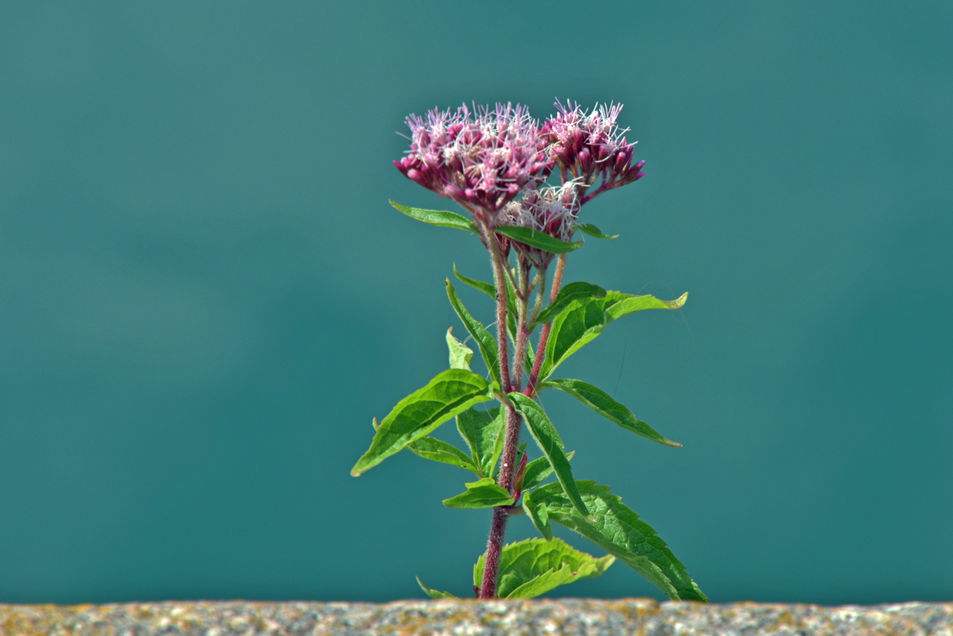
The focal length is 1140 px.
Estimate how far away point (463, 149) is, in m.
0.440
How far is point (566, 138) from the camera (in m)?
0.472
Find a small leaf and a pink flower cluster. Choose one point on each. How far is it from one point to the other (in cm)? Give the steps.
Small leaf: pixel (619, 536), depth ≈ 46.1 cm
Pink flower cluster: pixel (521, 164), depth ≈ 43.5 cm
Gap in the image plane ≈ 15.2 cm
Depth gap = 46.1 - 43.5 = 2.6 cm
Straight-line distance = sqrt(gap in the image plane^2 + depth gap^2) = sqrt(15.2^2 + 2.6^2) = 15.4 cm
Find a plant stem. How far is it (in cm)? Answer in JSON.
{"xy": [511, 412], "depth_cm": 45.7}
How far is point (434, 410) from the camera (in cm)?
43.4
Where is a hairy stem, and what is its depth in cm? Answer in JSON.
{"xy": [511, 416], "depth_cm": 45.9}
